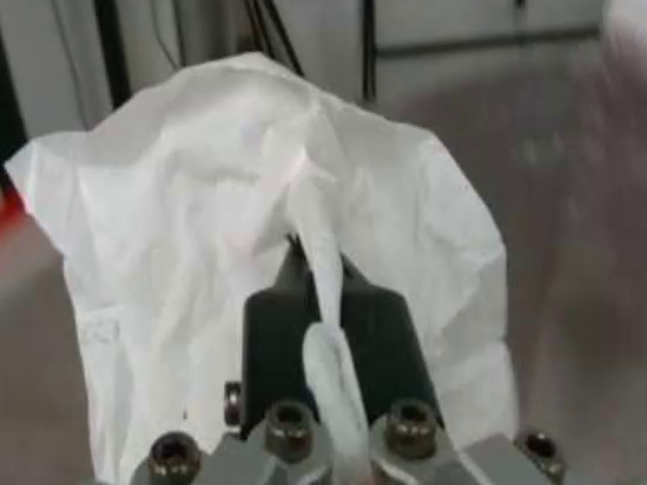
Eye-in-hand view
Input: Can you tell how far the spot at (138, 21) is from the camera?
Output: 5.2 feet.
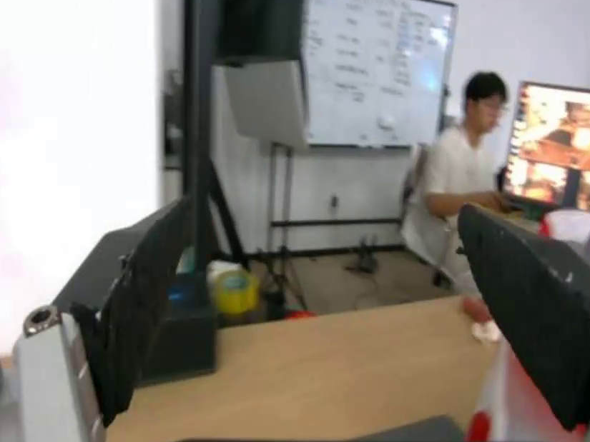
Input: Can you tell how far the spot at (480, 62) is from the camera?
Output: 10.6 feet.
